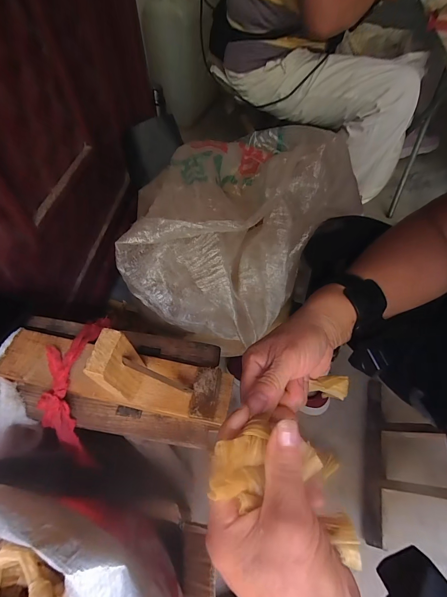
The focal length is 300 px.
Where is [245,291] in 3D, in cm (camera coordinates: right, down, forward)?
(3.5, -1.2, 47.5)

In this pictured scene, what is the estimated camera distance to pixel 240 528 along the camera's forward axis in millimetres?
175

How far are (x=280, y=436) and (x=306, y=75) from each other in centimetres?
90.3

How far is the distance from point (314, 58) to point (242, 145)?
0.428 m

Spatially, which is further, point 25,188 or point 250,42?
point 250,42

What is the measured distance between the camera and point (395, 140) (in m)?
0.798

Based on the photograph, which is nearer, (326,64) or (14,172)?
(14,172)

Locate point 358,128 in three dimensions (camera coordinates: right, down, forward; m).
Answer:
(0.342, -0.429, 0.752)

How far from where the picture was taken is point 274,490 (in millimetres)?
178

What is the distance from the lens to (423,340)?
1.298 feet

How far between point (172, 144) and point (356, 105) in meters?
0.485

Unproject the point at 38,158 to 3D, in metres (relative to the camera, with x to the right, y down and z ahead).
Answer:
(-0.341, -0.258, 0.550)

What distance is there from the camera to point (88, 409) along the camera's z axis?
35.2 centimetres

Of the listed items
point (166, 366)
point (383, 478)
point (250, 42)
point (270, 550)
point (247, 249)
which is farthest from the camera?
point (250, 42)

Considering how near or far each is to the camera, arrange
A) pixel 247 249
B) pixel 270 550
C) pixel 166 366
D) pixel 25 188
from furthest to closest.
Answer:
pixel 25 188, pixel 247 249, pixel 166 366, pixel 270 550

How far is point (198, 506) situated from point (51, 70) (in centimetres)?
90.9

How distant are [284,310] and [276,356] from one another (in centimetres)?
31.8

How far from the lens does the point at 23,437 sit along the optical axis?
0.375 m

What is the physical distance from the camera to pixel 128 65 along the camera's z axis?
3.048 ft

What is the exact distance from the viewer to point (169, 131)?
81.1 cm

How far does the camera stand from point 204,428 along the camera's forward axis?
1.126 feet

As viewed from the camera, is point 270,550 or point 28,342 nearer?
point 270,550

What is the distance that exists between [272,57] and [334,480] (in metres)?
1.048
